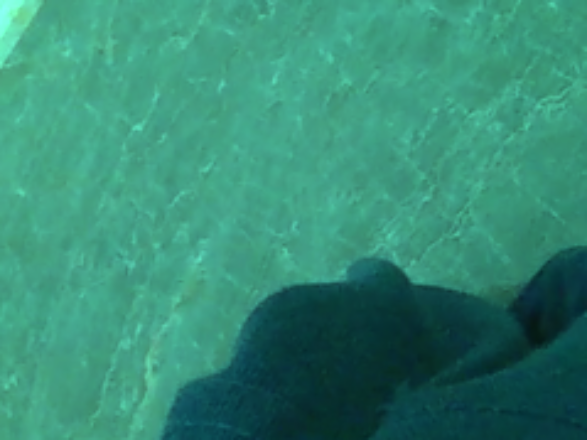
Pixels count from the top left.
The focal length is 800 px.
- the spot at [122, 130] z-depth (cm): 47.2
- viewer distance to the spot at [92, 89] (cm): 49.6
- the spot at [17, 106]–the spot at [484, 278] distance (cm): 38.8
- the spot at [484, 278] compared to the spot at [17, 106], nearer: spot at [484, 278]
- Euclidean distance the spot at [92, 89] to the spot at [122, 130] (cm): 4.5
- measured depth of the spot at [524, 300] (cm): 28.9
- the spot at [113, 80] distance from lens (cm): 48.0
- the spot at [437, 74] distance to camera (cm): 32.7
